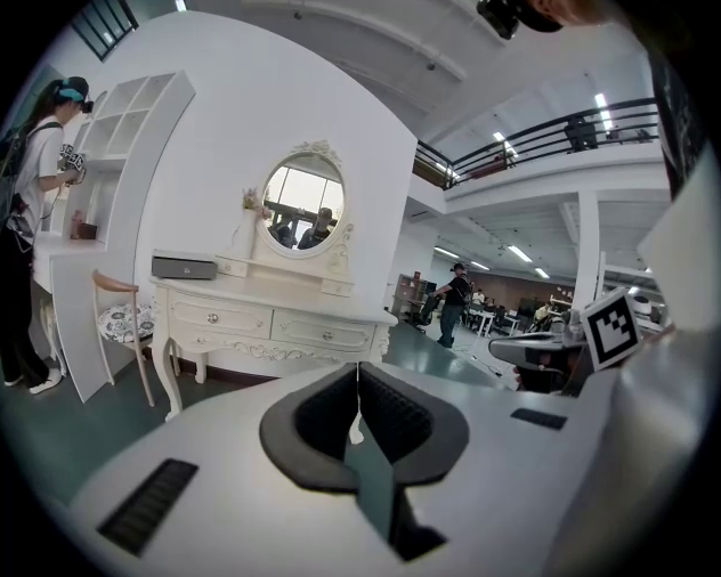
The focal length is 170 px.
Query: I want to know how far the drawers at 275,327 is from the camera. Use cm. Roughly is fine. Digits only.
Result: 57
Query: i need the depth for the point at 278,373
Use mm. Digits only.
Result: 1028
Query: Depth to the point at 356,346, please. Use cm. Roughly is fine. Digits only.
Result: 66
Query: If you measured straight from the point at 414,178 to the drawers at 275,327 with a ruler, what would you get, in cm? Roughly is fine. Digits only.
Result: 320
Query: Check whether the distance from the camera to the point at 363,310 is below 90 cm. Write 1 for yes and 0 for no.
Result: 1
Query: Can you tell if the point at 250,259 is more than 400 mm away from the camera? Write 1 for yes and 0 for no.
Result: 1
